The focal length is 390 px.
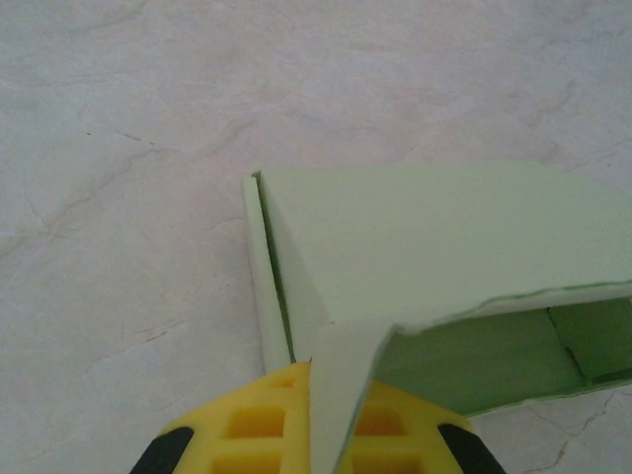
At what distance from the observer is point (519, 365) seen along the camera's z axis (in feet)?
0.56

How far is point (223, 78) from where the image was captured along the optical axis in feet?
0.83

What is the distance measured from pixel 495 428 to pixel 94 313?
0.17 metres

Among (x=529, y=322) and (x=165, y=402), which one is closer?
(x=165, y=402)

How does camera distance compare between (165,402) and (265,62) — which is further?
(265,62)

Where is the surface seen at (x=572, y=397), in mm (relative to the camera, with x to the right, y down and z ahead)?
(119, 72, 174)

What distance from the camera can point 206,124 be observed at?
22.7 centimetres

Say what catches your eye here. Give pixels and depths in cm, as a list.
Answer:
- paper box [425, 246]: 11.2 cm
- tabletop [138, 119]: 22.0 cm

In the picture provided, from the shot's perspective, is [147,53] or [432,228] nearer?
[432,228]

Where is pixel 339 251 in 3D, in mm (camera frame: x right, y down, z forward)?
(8, 4, 108)

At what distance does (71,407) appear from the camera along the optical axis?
0.459 ft

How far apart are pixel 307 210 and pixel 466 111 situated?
0.20 m

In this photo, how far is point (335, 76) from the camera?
0.27 meters

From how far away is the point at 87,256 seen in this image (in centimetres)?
17.2

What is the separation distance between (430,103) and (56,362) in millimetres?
266

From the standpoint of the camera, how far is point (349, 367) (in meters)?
0.07

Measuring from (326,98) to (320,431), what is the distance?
23.3cm

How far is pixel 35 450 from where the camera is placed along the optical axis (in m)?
0.13
